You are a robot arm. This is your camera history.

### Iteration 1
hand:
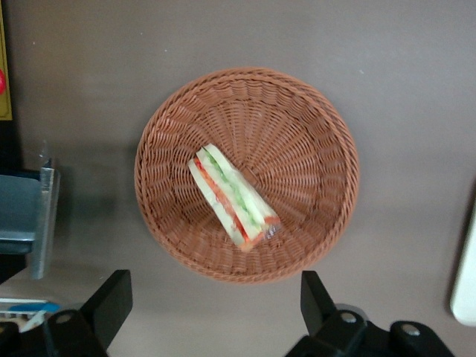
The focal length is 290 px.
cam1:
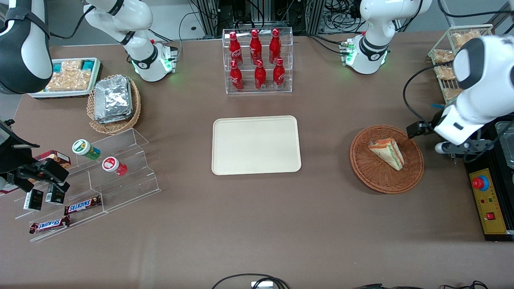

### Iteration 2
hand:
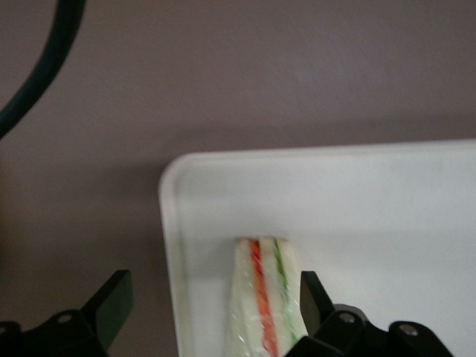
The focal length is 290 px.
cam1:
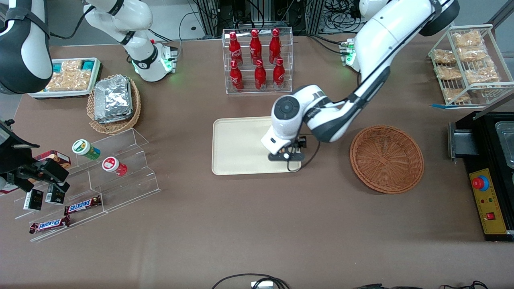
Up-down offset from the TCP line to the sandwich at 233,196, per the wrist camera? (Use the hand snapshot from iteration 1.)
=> Estimate: 5 millimetres up.
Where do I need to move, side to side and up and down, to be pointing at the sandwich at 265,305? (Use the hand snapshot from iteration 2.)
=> Adjust 31 millimetres to the right and 40 millimetres down.
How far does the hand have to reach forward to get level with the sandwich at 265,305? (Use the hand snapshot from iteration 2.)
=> That'd be 33 millimetres.
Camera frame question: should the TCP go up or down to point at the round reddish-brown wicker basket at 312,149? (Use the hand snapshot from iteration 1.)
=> Up, as the camera sees it.
